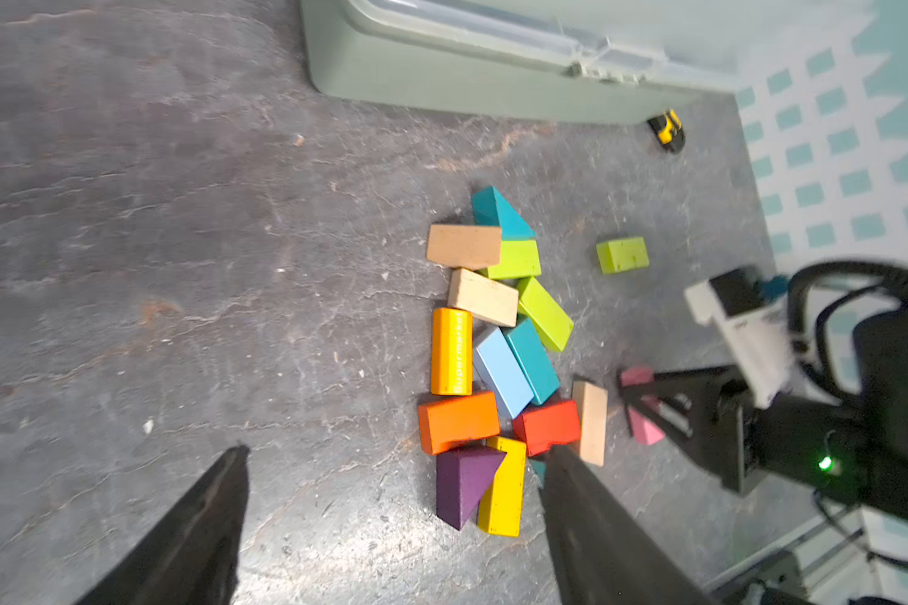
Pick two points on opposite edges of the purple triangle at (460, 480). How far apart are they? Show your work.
True size ≈ 3.5 cm
Edges: (436, 468), (484, 492)
Size in pixels = √((484 - 436)² + (492 - 468)²) = 54 px
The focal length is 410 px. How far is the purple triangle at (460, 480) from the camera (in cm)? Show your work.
Depth = focal length · true size / size in pixels = 410 · 3.5 / 54 = 26.6 cm
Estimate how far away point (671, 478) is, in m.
0.404
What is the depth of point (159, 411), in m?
0.227
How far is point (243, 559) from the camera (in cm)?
23.0
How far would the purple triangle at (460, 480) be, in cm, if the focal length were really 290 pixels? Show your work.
Depth = focal length · true size / size in pixels = 290 · 3.5 / 54 = 18.8 cm
